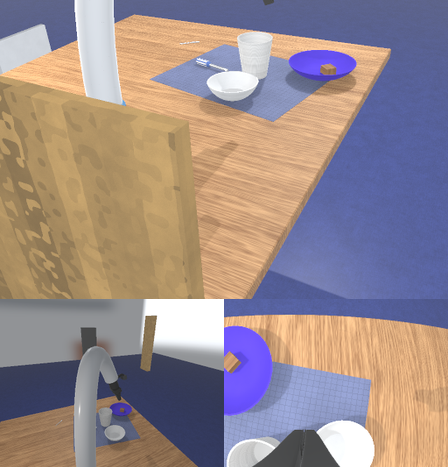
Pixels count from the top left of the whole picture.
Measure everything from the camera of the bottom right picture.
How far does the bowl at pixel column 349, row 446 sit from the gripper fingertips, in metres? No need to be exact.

0.23 m

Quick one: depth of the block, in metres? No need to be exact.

0.31 m

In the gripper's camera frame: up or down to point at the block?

up

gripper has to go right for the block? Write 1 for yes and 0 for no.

0

